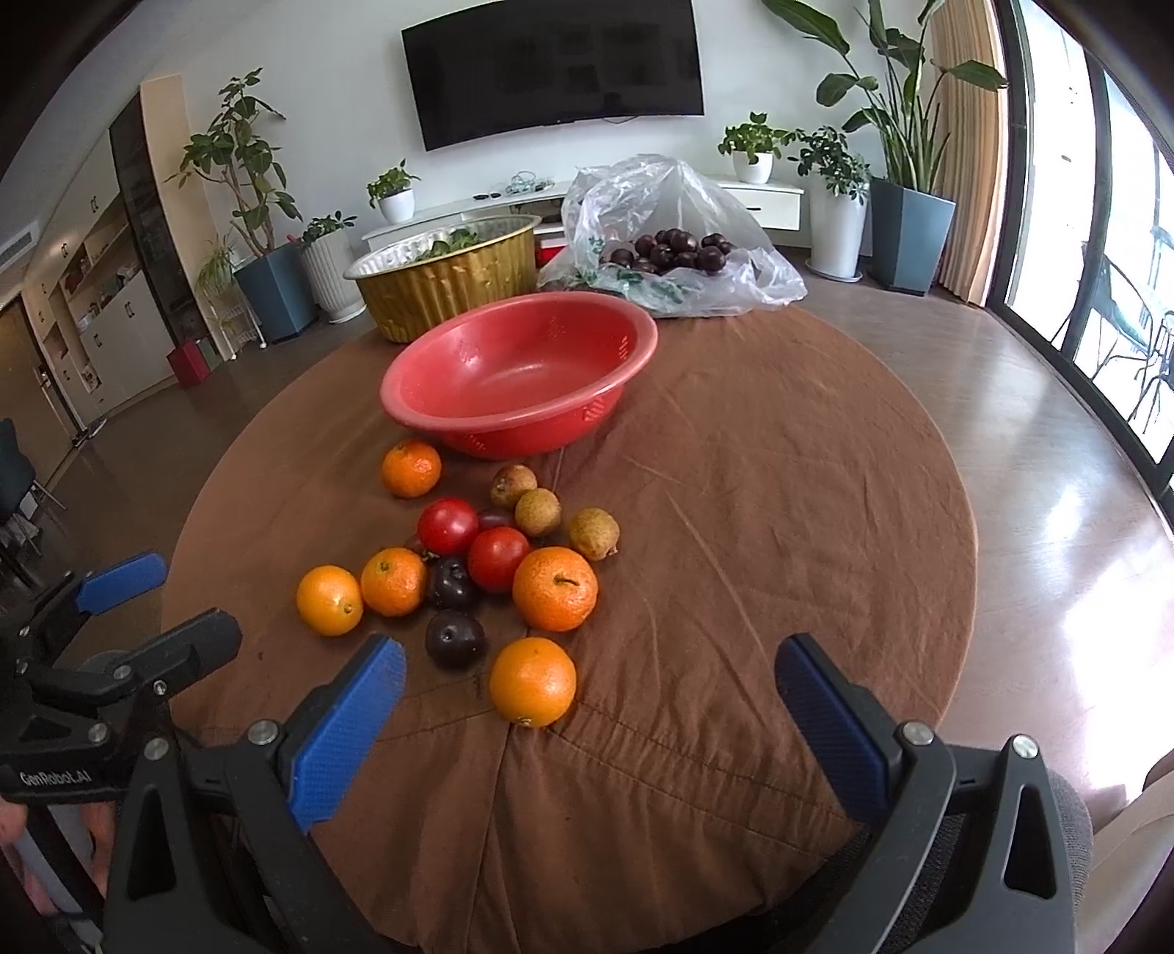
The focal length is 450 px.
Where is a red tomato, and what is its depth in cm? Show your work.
Location: (495, 555)
Opposite edges: (481, 587), (511, 527)
Apparent size = √((511 − 481)² + (587 − 527)²) = 67 px
True size ≈ 3.3 cm
Depth = focal length × true size / apparent size = 450 × 3.3 / 67 = 22.2 cm
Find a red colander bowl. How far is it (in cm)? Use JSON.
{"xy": [519, 376], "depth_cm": 36.4}
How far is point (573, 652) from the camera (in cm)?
19.9
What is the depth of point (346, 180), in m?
1.604
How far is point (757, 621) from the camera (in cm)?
19.8
